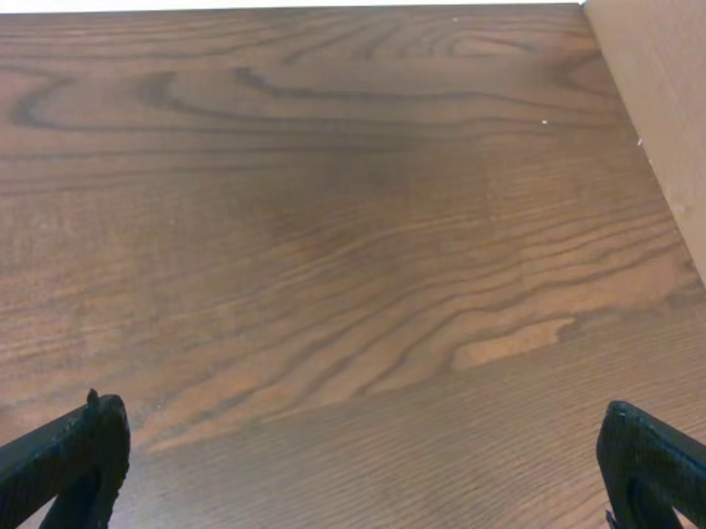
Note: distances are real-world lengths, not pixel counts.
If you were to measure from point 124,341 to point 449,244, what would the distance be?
0.259 metres

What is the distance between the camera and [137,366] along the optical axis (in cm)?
32.3

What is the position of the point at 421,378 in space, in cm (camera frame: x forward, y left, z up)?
(36.4, -5.2, -8.7)

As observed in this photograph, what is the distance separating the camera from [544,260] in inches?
16.64

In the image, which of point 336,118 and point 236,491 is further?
point 336,118

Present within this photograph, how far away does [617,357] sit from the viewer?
1.346ft

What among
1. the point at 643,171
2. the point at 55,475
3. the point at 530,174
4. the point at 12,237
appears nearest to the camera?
the point at 55,475

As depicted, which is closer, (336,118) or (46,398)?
(46,398)

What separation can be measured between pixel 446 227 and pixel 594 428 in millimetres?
206

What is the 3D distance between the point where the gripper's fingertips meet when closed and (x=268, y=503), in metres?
0.260

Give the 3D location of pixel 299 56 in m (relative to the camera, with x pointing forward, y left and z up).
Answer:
(0.427, 0.048, 0.187)

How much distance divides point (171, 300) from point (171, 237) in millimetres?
48

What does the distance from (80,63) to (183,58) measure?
0.257ft

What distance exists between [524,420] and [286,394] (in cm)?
18.8

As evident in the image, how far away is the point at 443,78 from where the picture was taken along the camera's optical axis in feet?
1.498

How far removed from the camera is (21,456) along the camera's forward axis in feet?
0.228

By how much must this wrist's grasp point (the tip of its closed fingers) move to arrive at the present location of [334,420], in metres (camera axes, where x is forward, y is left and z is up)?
(0.246, 0.015, -0.077)

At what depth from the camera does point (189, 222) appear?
36.0cm

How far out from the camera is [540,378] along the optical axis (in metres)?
0.387

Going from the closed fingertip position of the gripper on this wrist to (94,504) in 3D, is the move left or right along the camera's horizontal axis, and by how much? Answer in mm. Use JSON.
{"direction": "left", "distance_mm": 48}

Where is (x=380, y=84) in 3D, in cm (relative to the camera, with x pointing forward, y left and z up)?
(43.7, -2.5, 16.6)

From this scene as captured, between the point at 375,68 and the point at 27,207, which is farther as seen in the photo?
the point at 375,68

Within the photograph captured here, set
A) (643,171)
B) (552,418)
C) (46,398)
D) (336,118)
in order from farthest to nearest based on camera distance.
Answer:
(643,171), (336,118), (552,418), (46,398)

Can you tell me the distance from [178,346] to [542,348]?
0.286 metres

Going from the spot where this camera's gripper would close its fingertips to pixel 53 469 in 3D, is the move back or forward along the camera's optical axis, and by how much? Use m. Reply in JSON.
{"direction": "back", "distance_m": 0.020}

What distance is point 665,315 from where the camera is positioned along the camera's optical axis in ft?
1.432

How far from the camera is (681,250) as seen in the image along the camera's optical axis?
464 mm
